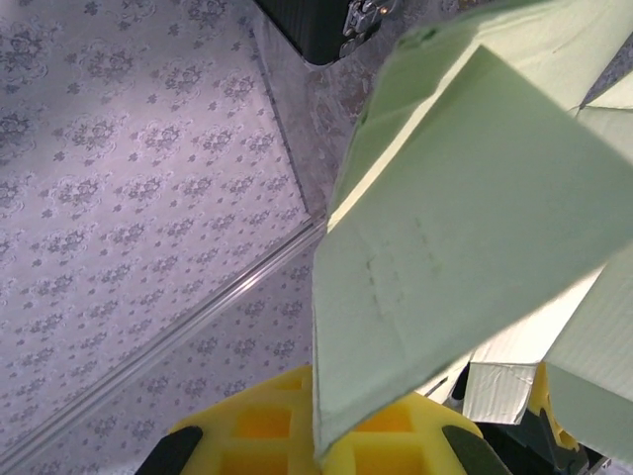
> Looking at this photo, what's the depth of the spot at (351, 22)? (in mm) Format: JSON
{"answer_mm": 220}
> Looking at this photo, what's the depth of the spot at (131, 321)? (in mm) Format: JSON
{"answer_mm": 754}
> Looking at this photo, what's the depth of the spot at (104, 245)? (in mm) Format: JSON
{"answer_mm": 592}
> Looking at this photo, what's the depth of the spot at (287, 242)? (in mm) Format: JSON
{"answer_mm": 912}
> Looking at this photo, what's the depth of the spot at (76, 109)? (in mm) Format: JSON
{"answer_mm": 437}
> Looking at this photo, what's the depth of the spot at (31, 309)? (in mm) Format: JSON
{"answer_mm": 583}
